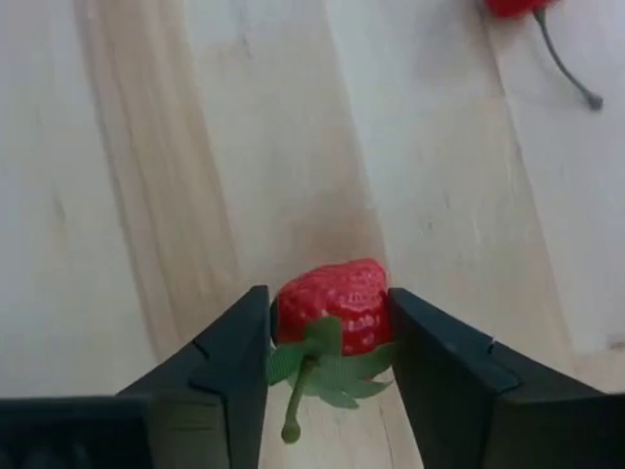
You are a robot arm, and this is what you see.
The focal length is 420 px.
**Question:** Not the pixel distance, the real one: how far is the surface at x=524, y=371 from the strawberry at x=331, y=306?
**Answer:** 0.045 m

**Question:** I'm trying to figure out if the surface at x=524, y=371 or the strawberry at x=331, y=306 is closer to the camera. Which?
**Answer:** the surface at x=524, y=371

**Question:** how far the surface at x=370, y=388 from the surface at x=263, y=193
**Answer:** 0.062 m

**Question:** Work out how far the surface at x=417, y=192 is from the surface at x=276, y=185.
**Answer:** 0.041 m

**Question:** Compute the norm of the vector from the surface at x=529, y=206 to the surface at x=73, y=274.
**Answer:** 0.138 m

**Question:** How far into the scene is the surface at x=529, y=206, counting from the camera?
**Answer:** 0.124 m

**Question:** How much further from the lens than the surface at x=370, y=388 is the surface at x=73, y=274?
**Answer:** 0.020 m

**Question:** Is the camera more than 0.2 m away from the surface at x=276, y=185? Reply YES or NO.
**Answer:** NO

